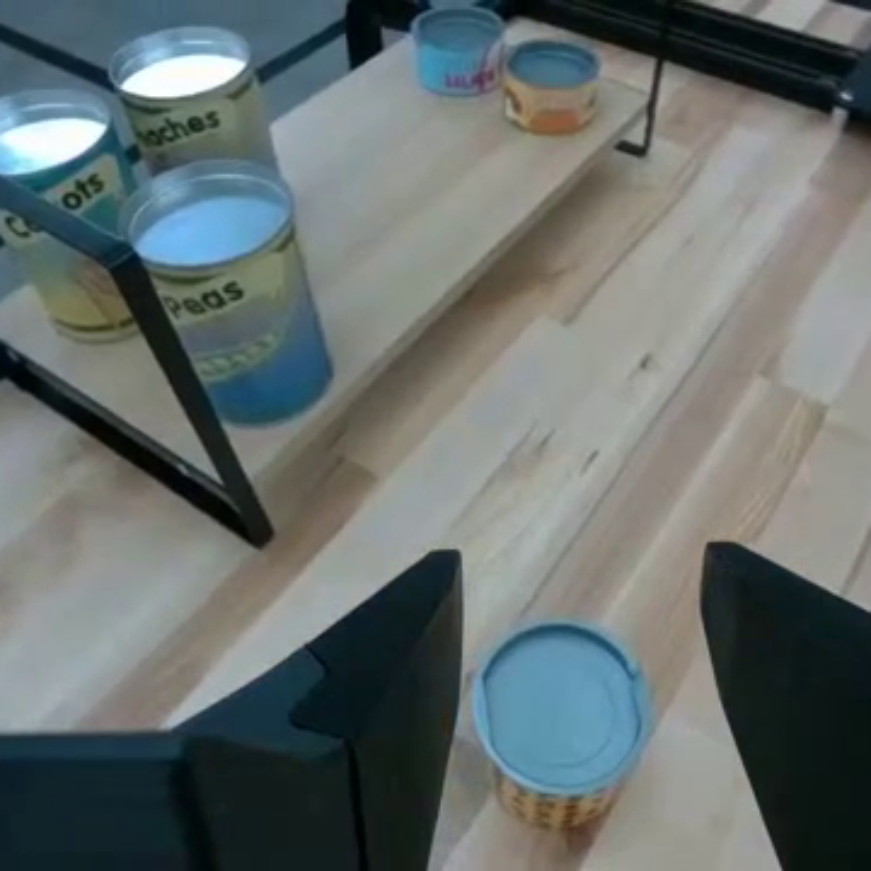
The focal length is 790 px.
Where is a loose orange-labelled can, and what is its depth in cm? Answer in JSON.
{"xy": [560, 722], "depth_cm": 28.4}
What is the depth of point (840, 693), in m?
0.07
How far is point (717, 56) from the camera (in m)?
0.65
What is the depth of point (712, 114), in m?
0.62
